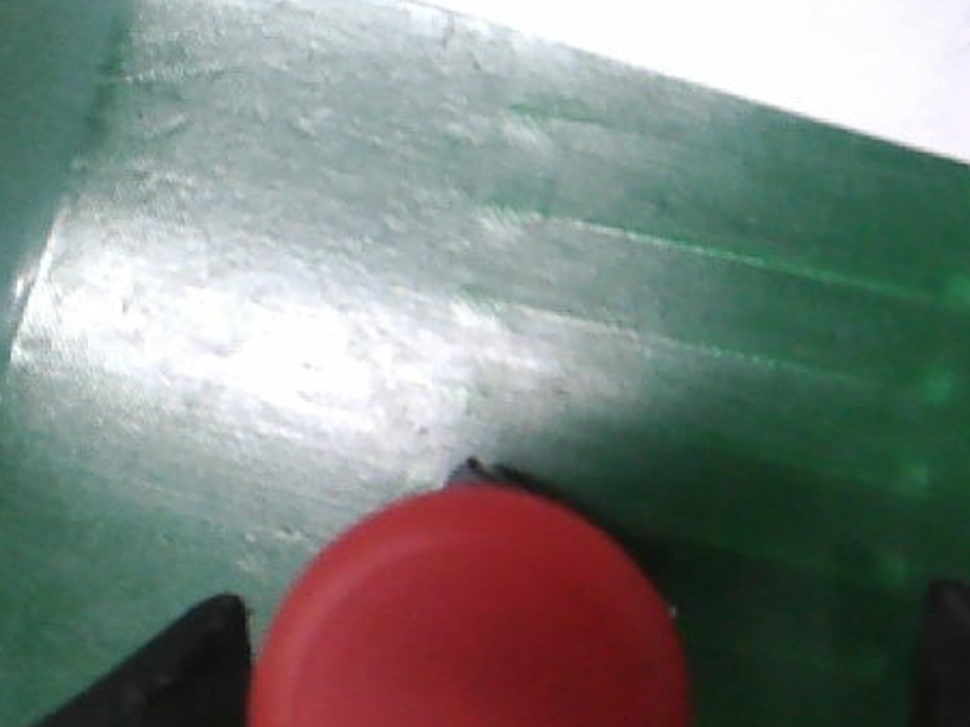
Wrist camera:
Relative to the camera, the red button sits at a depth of 8.4 cm.
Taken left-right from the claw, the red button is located 1.1 cm left.
